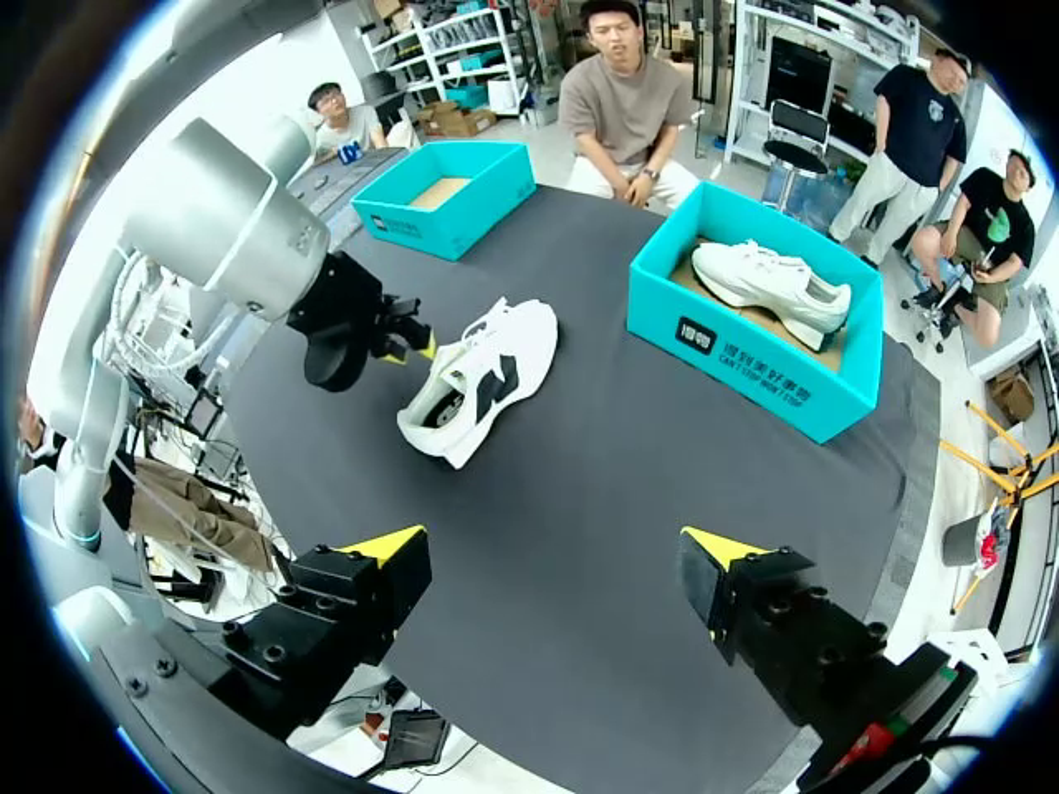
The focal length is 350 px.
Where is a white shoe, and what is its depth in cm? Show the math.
Location: (498, 364)
Opposite edges: (449, 345), (509, 404)
Span in pixels = sqrt((509 - 449)^2 + (404 - 345)^2) = 84 px
Physical span ≈ 12.0 cm
Depth = focal length * physical span / span in pixels = 350 * 12.0 / 84 = 50.0 cm
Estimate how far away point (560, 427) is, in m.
0.49
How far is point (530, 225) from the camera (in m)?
0.68
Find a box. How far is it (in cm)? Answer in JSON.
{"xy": [493, 166], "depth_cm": 59.0}
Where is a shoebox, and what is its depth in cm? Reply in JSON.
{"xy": [821, 392], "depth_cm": 34.8}
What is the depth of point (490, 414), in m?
0.48
